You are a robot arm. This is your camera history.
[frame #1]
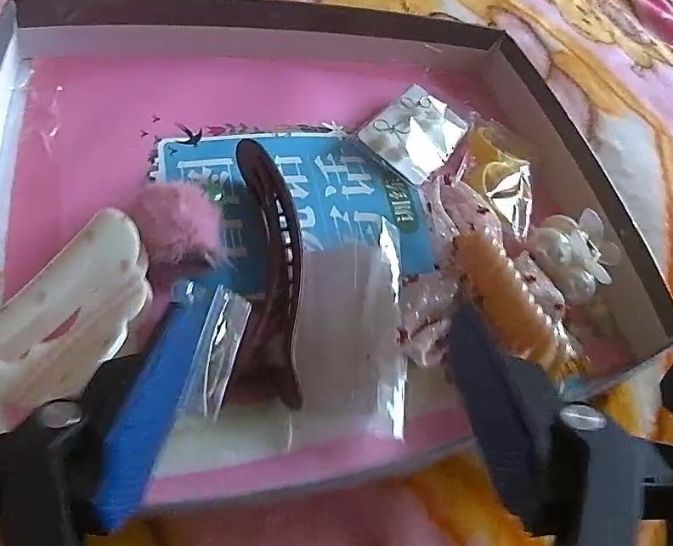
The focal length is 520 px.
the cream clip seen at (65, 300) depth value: 14.1 cm.
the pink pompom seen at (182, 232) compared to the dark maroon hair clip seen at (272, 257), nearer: The pink pompom.
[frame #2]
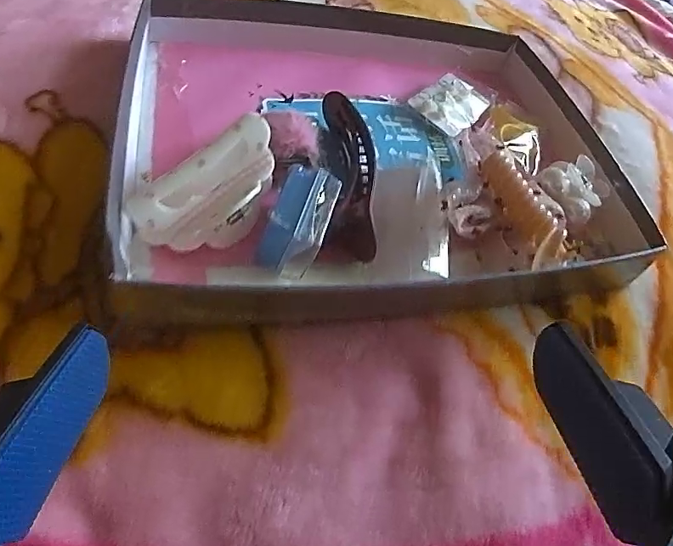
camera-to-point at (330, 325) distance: 24.0 cm.
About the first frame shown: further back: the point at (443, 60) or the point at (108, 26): The point at (443, 60).
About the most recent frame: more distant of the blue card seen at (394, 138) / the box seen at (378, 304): The blue card.
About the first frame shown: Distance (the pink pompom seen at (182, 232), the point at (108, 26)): 13.8 cm.
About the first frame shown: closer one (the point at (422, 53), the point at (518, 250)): The point at (518, 250).
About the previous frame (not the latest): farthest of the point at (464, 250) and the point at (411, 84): The point at (411, 84).
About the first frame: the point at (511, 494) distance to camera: 7.7 cm.
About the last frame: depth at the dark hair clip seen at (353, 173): 25.5 cm.
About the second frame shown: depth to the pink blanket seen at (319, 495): 20.2 cm.
